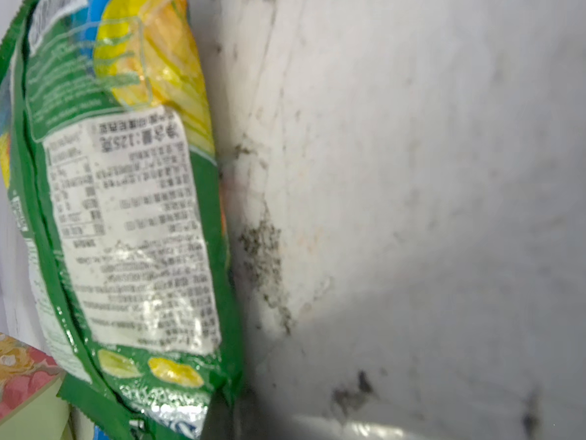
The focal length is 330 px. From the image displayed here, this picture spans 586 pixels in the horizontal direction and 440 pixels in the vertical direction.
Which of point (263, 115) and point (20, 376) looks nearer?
point (263, 115)

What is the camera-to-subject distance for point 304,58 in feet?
0.233

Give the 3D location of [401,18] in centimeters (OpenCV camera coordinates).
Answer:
(1.7, -3.1, 5.9)

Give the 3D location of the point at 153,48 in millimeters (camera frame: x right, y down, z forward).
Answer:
(-33, -38, 74)

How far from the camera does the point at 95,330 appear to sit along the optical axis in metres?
0.092

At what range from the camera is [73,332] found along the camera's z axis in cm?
9.8

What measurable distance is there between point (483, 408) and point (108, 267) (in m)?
0.086

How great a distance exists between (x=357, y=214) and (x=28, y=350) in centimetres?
28.6

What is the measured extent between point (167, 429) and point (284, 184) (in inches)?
2.89

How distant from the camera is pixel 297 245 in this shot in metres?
0.079

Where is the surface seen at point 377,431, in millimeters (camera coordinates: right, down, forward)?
(16, 40, 72)

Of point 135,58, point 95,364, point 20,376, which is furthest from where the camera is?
point 20,376

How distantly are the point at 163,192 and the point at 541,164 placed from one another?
2.73 inches

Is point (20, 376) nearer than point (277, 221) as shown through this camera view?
No

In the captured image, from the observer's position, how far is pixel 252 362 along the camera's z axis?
94 millimetres

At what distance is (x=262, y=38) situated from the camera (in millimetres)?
77

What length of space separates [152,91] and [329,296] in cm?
6.0

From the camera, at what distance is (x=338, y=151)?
0.069 meters

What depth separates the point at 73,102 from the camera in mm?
79

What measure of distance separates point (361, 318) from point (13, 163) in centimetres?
12.4

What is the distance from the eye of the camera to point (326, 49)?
0.222 ft

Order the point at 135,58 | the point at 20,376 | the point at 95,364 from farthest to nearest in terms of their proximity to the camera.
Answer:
the point at 20,376
the point at 95,364
the point at 135,58

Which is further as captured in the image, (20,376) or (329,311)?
(20,376)
